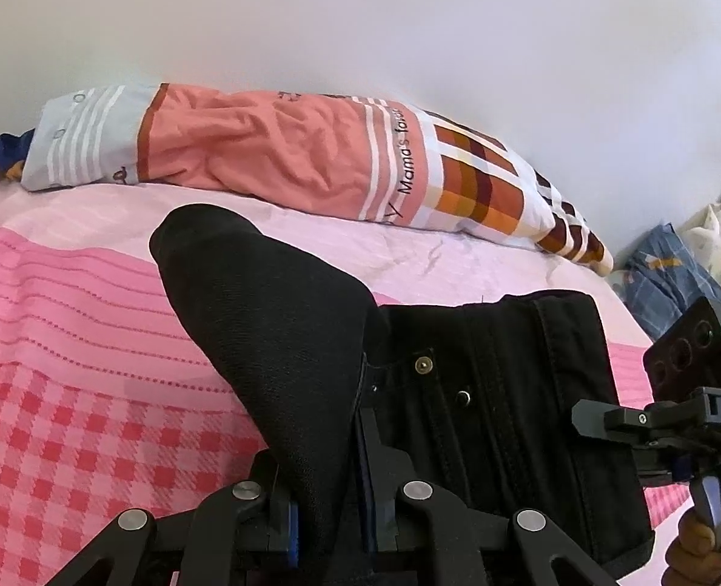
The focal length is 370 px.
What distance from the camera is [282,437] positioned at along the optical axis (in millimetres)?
92

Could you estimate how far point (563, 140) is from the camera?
64.6 centimetres

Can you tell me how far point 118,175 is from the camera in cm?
35.2

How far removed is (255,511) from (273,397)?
0.104ft

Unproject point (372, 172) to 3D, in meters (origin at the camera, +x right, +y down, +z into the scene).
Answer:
(0.017, -0.148, 0.448)

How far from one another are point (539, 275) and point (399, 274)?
0.294 metres

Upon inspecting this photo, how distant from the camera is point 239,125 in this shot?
389mm

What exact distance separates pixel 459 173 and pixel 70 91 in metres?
0.590

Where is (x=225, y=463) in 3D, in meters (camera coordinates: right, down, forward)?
(-0.082, 0.105, 0.206)

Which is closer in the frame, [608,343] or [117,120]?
[117,120]

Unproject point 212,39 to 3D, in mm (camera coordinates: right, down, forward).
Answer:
(-195, -361, 412)

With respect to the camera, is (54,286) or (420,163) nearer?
(54,286)

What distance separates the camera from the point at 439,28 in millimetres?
471

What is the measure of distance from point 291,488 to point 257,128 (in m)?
0.407

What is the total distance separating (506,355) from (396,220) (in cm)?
32.9

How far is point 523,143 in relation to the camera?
25.11 inches

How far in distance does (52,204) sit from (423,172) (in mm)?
443

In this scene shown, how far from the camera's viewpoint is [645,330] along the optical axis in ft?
2.468

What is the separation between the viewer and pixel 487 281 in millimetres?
482

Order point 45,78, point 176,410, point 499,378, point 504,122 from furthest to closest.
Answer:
1. point 504,122
2. point 45,78
3. point 176,410
4. point 499,378

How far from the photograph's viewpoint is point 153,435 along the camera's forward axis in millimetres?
198

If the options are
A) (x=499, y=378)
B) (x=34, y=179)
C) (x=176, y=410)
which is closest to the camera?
(x=499, y=378)

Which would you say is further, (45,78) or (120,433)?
(45,78)
